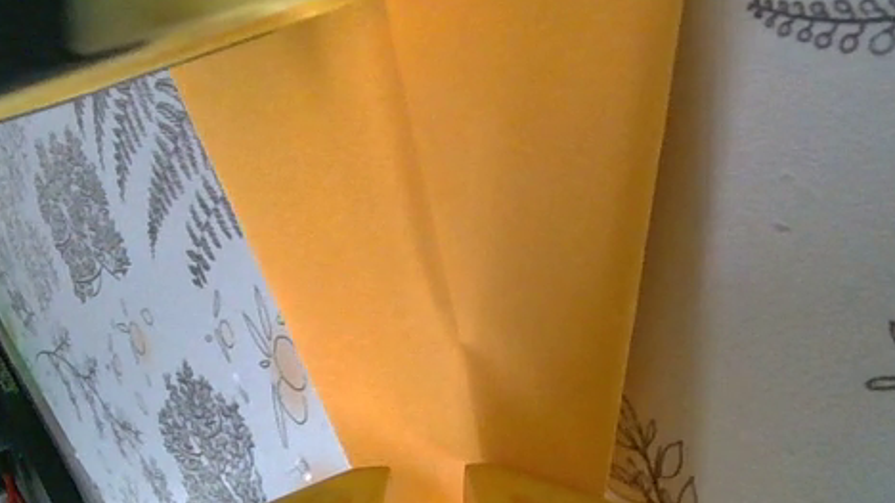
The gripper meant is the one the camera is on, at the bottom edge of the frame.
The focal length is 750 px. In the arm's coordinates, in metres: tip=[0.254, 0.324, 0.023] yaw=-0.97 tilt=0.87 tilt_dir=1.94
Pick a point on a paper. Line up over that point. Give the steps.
Paper: pixel (530, 238)
Spot straight below the gripper: (465, 480)
Error right in the picture ≈ 0.011 m
Error up in the picture ≈ 0.035 m
Picture right, in the arm's axes = (cos(yaw), sin(yaw)) = (cos(-0.97), sin(-0.97)) = (0.565, -0.825)
Picture up, in the arm's axes = (-sin(yaw), cos(yaw)) = (0.825, 0.565)
Move = error right × picture right + error up × picture up = 0.011 × (0.565, -0.825) + 0.035 × (0.825, 0.565) = (0.035, 0.011) m
Goal = tip + move = (0.254, 0.324) + (0.035, 0.011) = (0.289, 0.335) m
Distance to move = √(0.035² + 0.011²) = 0.037 m
Already lined up (within 0.02 m)? 0.037 ≥ 0.02, so no
